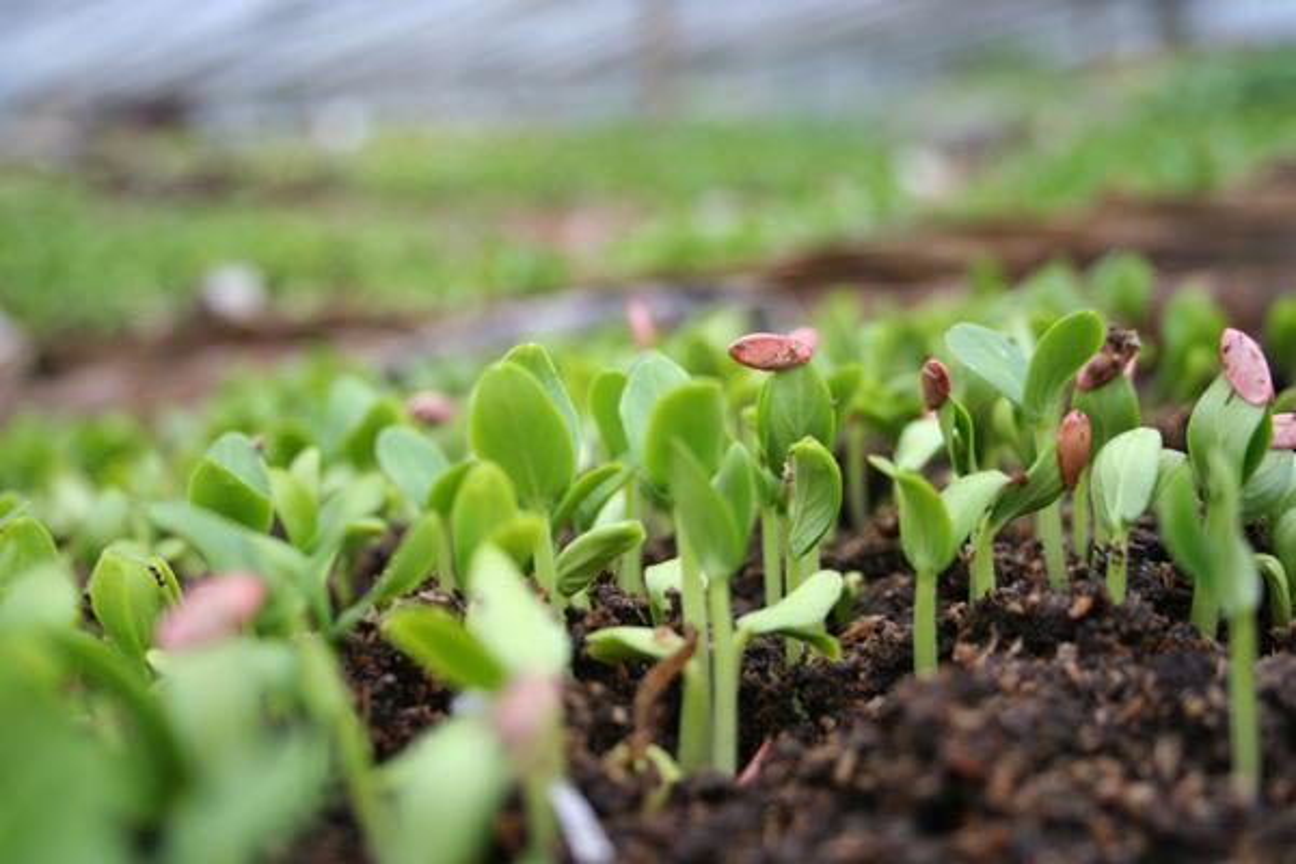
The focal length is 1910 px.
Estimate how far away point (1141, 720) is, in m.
0.26
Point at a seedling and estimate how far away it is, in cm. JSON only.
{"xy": [1033, 394], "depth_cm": 30.6}
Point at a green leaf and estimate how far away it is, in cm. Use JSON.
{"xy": [523, 433], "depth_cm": 28.4}
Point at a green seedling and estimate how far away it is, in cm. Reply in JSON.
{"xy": [1223, 586], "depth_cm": 24.3}
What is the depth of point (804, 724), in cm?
29.1
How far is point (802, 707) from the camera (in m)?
0.30
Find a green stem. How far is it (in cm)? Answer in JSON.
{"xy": [700, 655], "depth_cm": 28.1}
